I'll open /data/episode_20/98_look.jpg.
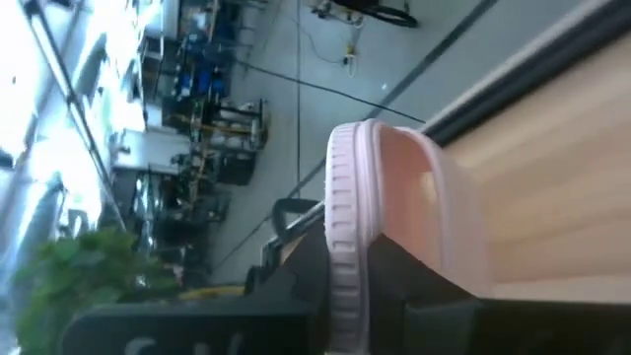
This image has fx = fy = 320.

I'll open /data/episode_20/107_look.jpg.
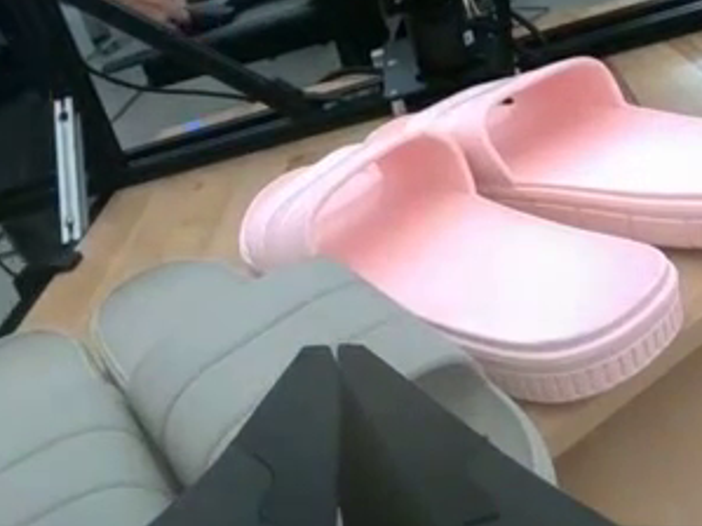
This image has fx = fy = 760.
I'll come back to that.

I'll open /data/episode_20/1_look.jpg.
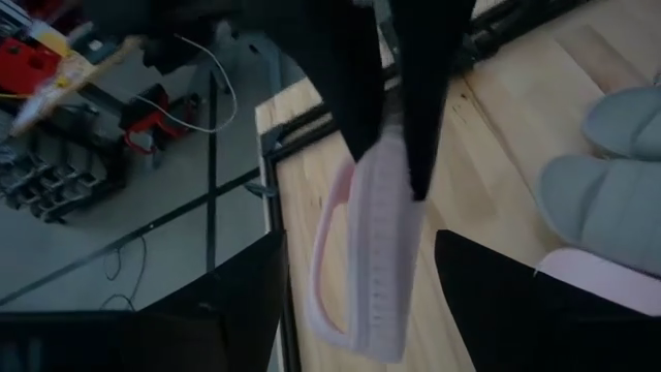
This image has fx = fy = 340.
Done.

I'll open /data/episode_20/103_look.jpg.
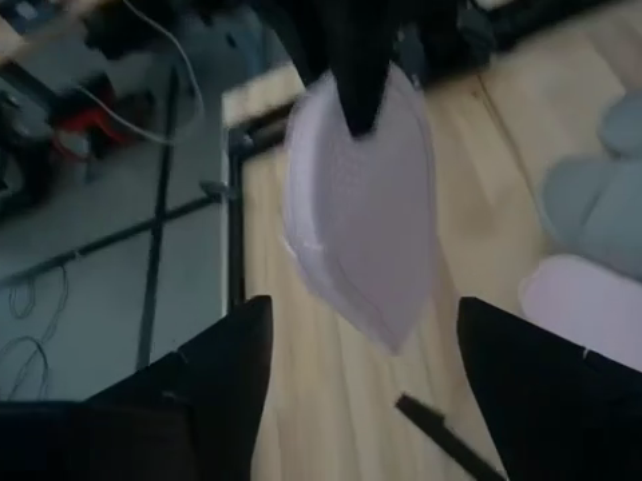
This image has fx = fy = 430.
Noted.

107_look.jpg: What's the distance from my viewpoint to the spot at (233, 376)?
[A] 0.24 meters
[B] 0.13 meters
[A] 0.24 meters
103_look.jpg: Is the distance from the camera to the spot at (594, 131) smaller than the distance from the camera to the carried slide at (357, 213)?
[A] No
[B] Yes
[A] No
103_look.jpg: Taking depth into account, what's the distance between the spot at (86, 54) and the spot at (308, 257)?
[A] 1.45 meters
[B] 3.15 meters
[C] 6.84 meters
[B] 3.15 meters
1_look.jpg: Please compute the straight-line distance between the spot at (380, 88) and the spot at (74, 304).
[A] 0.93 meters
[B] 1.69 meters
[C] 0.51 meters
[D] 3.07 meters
[D] 3.07 meters
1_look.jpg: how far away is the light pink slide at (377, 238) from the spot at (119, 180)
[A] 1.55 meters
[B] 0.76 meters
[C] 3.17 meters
[C] 3.17 meters
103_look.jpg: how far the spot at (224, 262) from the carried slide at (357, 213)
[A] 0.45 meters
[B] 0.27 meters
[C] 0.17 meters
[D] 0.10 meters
[A] 0.45 meters
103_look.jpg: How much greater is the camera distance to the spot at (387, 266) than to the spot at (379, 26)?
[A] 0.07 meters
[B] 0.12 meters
[A] 0.07 meters
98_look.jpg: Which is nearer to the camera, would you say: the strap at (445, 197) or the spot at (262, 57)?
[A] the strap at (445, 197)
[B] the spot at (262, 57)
[A] the strap at (445, 197)
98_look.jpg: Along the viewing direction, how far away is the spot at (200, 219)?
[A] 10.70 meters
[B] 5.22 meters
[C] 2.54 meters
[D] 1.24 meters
[B] 5.22 meters
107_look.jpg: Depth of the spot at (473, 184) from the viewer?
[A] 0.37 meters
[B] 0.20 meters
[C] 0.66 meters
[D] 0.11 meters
[A] 0.37 meters
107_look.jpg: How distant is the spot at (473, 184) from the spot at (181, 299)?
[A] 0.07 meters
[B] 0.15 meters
[B] 0.15 meters
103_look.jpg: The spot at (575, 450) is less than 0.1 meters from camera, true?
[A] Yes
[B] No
[A] Yes
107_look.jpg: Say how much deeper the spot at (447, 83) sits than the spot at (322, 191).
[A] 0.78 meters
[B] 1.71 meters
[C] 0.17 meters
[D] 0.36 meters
[D] 0.36 meters
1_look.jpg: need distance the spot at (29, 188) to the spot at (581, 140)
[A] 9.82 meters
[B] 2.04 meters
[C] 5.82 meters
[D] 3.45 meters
[D] 3.45 meters
